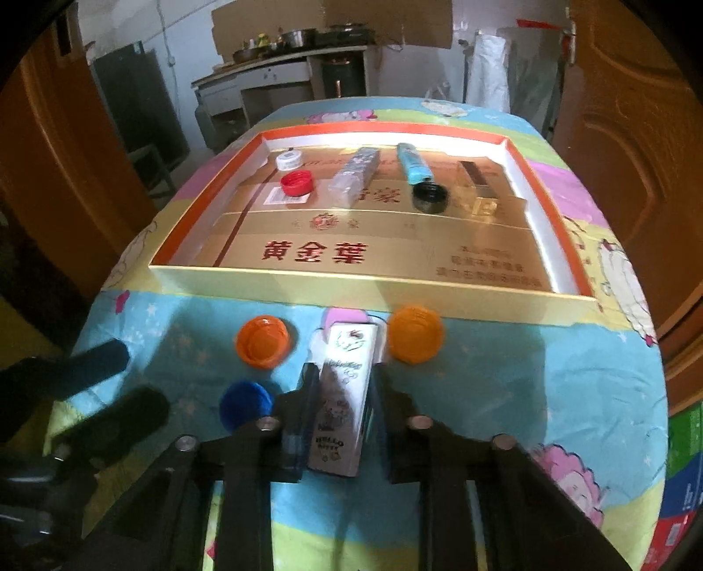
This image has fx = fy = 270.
**Question:** Work out whether the white Hello Kitty box @ x=345, y=395 or the gold box @ x=479, y=189 is the more distant one. Answer in a sentence.
**Answer:** The farther one is the gold box.

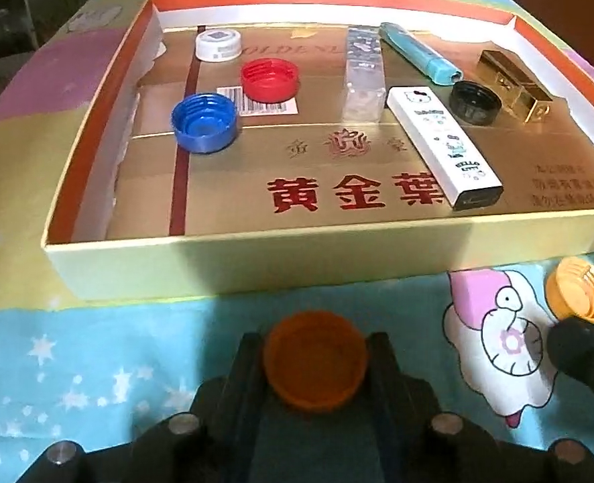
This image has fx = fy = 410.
**Question:** Work out whether the gold block @ x=515, y=86 or the blue cap @ x=205, y=121 is the more distant one. Answer in a sentence.
**Answer:** The farther one is the gold block.

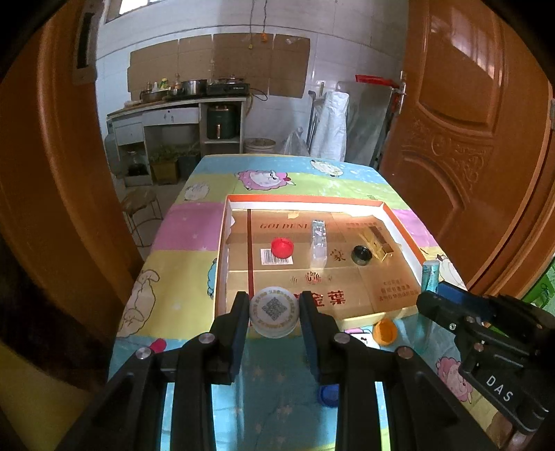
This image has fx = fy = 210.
**Question:** Work out whether the gold box @ x=380, y=239 or the orange cap @ x=385, y=330 is the more distant one. Answer in a sentence.
**Answer:** The farther one is the gold box.

